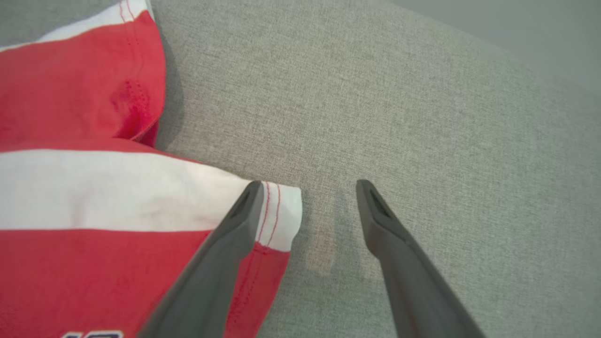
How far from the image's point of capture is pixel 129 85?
11.5cm

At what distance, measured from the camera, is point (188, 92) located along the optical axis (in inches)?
5.65

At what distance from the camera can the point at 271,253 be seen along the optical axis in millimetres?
112

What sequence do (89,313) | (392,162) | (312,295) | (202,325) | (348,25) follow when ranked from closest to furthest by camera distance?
(202,325), (89,313), (312,295), (392,162), (348,25)

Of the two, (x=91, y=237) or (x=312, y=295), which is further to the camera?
(x=312, y=295)

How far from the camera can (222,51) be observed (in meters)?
0.155

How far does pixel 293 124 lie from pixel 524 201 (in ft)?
0.618

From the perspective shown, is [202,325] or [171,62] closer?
[202,325]

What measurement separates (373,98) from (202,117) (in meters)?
0.117

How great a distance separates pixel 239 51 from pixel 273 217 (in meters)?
0.117

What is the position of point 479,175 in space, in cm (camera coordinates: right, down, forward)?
(13.4, 0.5, 17.0)

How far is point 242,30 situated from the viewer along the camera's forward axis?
0.533 feet

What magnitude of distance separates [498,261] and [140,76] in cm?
25.5

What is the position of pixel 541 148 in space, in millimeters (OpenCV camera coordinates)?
(205, -17, 189)

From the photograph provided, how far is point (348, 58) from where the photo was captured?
0.172 meters

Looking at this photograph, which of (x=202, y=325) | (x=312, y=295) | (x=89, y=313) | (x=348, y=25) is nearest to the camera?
(x=202, y=325)

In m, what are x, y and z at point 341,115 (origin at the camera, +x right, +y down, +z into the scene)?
(0.029, -0.037, 0.159)

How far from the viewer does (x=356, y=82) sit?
0.552ft

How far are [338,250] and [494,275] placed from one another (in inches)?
4.64

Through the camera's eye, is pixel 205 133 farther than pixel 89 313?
Yes

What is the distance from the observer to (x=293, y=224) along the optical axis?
115mm

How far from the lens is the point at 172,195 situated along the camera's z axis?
0.100 meters
